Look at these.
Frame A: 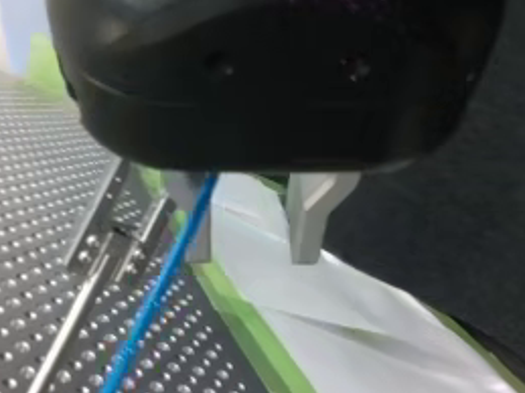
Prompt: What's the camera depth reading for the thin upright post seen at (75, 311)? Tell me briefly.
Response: The thin upright post seen at (75, 311) sits about 23.3 cm away.

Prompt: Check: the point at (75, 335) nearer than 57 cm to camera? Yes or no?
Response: yes

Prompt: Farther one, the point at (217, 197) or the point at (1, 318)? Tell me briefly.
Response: the point at (217, 197)

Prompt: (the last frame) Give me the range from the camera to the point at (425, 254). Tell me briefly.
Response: Its depth is about 85.1 cm.

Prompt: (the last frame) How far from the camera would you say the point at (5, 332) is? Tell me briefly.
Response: Its depth is about 33.3 cm.

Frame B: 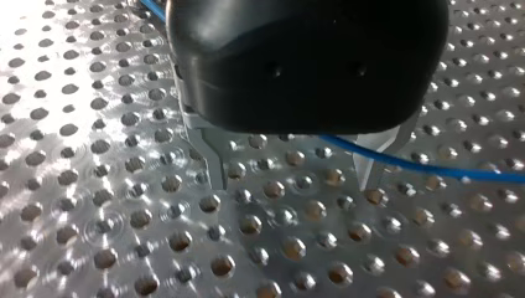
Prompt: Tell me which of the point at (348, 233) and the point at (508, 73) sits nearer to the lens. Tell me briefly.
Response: The point at (348, 233) is nearer the lens.

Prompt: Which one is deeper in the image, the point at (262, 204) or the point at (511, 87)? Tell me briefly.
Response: My answer is the point at (511, 87).

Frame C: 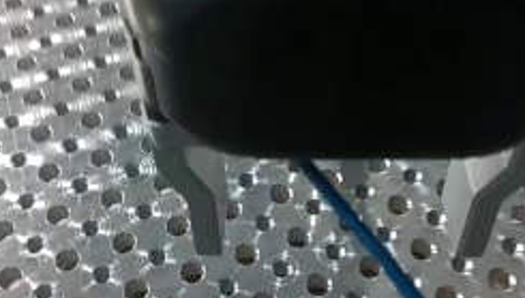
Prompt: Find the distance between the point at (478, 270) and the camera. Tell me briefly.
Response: It's about 22.3 cm away.

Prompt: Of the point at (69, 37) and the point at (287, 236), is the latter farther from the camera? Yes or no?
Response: no

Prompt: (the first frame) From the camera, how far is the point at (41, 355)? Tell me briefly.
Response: Somewhere near 33.0 cm.

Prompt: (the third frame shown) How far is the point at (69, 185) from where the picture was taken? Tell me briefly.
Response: 25.3 cm or so.

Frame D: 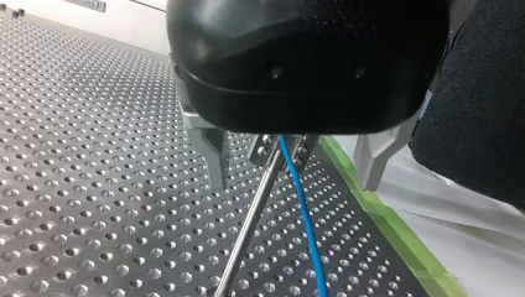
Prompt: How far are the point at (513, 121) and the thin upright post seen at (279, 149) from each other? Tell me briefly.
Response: Roughly 68.6 cm in a straight line.

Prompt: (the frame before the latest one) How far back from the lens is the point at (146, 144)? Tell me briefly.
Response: Looks like 26.6 cm.

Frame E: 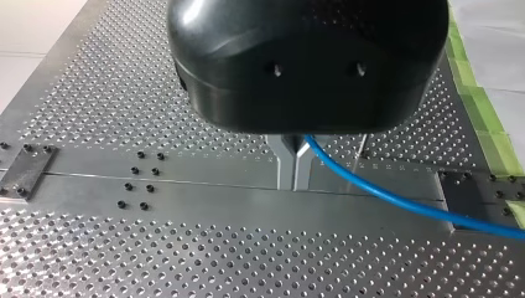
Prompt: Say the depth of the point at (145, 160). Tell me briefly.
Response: Depth: 56.8 cm.

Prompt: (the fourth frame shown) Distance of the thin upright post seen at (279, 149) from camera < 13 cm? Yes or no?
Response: no

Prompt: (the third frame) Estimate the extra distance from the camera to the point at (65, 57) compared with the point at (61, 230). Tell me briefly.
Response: Roughly 5.2 cm farther from the camera.

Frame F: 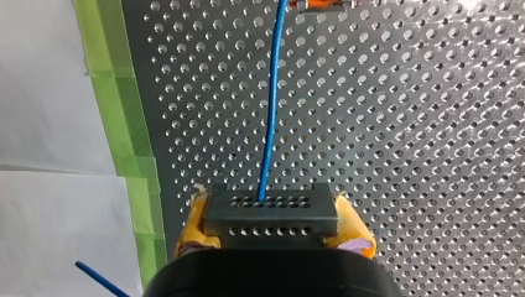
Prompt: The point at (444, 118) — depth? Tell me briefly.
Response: About 38.0 cm from the camera.

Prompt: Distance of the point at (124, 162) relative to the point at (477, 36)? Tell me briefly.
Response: Around 39.1 cm.

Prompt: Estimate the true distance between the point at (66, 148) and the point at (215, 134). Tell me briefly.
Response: ~18.4 cm

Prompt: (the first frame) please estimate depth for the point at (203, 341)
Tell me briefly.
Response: That's 43.7 cm.

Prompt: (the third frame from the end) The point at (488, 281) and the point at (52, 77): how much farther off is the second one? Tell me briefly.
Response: Just about 7.5 cm.

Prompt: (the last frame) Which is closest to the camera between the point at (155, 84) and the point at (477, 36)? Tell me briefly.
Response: It's the point at (477, 36).

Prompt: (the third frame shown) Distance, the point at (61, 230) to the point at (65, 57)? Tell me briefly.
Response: My estimate is 8.8 cm.

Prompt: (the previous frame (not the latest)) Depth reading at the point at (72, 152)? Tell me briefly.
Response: About 57.7 cm.

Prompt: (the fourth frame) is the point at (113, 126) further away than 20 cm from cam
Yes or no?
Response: yes

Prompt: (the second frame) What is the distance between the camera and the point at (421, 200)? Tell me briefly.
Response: About 16.5 cm from the camera.

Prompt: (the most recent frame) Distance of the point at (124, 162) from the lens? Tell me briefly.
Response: Maybe 44.1 cm.

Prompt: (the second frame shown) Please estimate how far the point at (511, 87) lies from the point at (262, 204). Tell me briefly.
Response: Around 15.6 cm.

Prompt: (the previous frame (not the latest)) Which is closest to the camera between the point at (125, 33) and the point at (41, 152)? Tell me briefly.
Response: The point at (41, 152) is nearer the lens.

